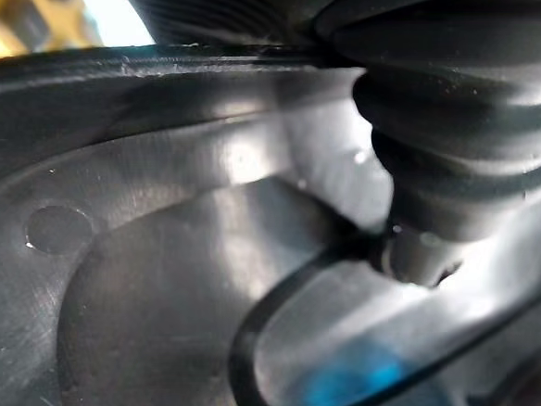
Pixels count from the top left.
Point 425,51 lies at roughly 1.9in from the camera.
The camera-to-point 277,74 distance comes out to 2.8in.
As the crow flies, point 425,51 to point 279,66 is 1.2in.
